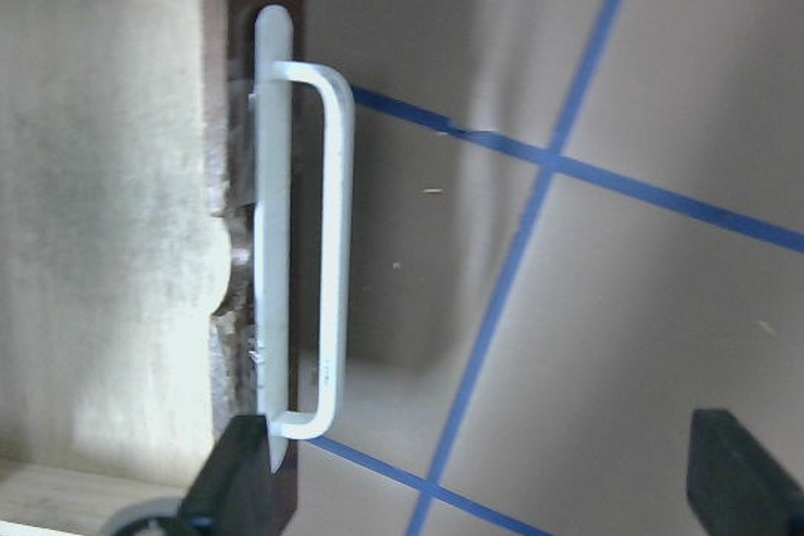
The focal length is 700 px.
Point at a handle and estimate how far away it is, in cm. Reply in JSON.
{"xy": [277, 70], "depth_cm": 27.4}
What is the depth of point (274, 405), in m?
0.312
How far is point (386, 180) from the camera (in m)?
0.429
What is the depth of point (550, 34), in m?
0.382
